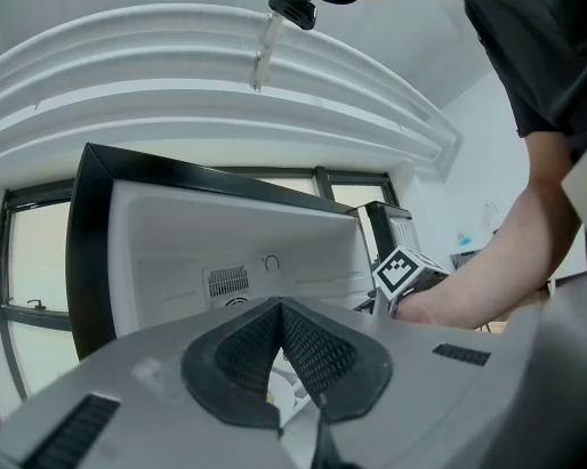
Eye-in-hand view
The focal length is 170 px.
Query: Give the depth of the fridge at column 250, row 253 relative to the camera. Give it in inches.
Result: 14.9 in
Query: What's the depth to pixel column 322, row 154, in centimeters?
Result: 114.2 cm
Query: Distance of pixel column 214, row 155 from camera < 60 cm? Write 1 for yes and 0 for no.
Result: 0
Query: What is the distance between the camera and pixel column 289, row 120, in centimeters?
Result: 96.1 cm
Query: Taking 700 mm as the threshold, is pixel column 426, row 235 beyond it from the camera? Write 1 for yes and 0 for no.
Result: 1
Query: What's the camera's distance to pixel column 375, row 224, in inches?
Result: 13.4 in
